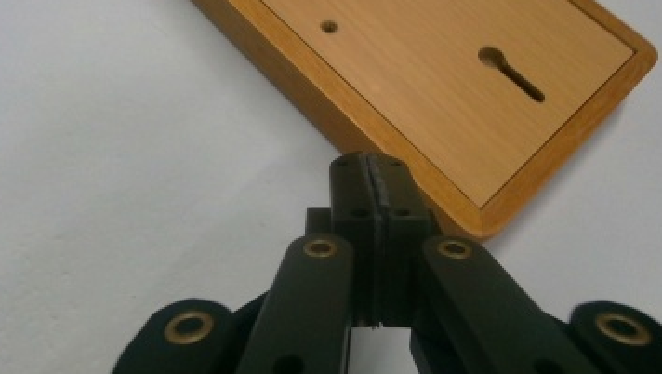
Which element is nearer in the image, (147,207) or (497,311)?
(497,311)

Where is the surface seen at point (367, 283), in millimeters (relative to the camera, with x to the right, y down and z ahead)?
(8, 20, 84)

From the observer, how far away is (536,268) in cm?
13.9

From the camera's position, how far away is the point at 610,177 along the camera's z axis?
165 millimetres

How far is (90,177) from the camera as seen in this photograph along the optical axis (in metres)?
0.13

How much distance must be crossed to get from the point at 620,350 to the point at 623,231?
0.407 ft

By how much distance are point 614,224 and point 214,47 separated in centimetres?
17.3

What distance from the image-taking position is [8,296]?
110 mm

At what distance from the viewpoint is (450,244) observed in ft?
0.26

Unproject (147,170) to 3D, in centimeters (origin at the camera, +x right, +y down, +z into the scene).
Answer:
(-5.9, -0.5, 13.0)

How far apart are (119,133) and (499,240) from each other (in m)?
0.14

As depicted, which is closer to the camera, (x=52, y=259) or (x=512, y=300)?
(x=512, y=300)

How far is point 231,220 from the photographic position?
0.13 m

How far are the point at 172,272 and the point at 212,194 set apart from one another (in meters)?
0.03

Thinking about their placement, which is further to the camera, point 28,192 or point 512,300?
point 28,192

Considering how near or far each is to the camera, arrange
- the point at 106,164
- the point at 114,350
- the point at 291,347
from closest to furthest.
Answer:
the point at 291,347 → the point at 114,350 → the point at 106,164

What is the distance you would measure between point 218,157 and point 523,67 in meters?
0.13

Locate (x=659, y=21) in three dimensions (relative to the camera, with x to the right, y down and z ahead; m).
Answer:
(0.180, -0.091, 0.220)

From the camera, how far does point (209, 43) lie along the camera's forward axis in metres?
0.16

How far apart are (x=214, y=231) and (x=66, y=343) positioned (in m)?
0.05

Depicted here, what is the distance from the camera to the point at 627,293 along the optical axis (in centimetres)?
14.2

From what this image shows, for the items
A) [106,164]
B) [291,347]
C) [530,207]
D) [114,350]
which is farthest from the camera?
[530,207]

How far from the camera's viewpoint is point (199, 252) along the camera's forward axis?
12.0 cm
